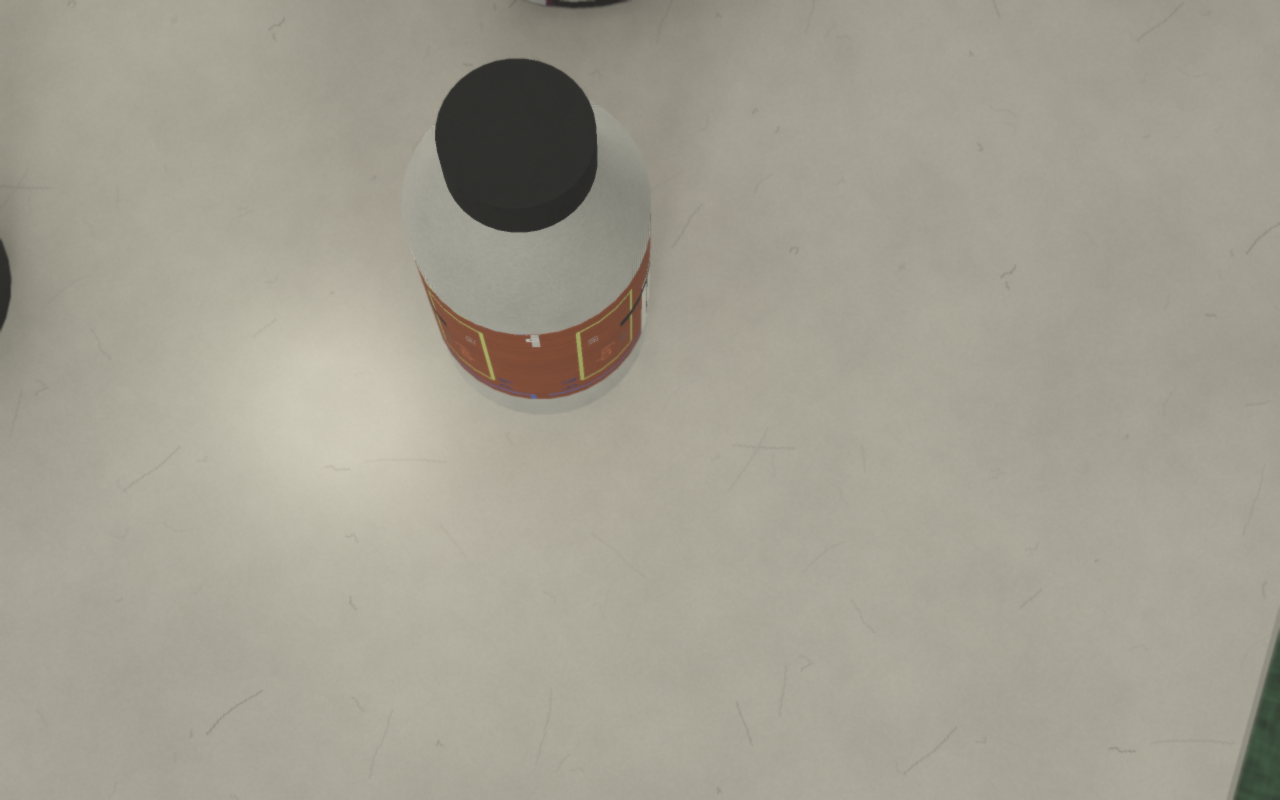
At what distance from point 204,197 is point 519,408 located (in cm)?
9.7

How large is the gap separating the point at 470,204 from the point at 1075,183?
0.184 metres

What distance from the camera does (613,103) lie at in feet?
1.509

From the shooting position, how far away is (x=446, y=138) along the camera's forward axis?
1.102 feet

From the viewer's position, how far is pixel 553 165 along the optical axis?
13.18 inches

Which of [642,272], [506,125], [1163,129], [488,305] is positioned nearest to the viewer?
[506,125]

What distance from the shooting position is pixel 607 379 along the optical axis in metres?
0.429

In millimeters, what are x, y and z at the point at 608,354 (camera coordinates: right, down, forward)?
(-7, -10, 409)

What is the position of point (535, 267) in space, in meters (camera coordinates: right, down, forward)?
(-0.020, -0.026, 0.354)

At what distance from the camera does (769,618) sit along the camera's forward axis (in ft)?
1.402

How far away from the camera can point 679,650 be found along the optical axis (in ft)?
1.395

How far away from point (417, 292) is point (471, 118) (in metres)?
0.116

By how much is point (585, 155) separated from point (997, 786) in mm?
183

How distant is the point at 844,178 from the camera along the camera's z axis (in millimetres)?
455

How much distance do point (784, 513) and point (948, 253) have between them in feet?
0.256

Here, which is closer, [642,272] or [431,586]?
[642,272]

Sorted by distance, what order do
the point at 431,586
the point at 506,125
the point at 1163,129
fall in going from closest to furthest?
the point at 506,125 → the point at 431,586 → the point at 1163,129

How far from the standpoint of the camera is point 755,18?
0.466 meters

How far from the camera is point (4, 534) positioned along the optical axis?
43.2 cm

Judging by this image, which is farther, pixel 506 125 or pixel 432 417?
pixel 432 417

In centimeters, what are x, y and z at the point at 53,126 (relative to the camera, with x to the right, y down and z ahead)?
(-14.8, -6.9, 45.8)

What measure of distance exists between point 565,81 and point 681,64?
129 mm
